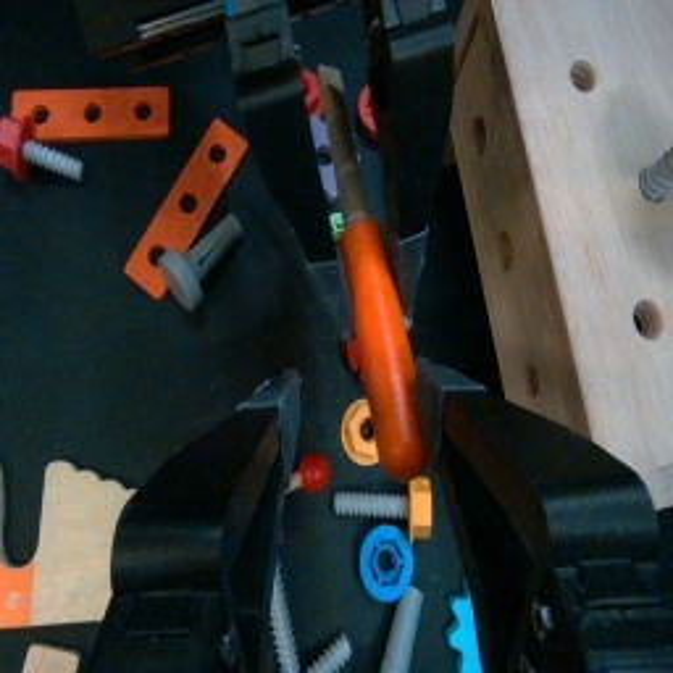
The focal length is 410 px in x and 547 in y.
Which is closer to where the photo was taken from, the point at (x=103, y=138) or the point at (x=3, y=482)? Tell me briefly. The point at (x=3, y=482) is closest.
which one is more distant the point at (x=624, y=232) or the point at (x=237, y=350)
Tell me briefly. It would be the point at (x=237, y=350).
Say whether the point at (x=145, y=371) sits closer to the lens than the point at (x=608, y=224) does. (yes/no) No.
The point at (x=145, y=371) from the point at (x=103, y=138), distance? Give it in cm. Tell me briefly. Straight line: 13.7 centimeters.
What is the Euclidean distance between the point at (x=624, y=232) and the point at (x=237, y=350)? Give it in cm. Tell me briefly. ~22.1 centimeters
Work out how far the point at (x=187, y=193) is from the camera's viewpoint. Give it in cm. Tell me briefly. Estimated at 29.3 centimeters.
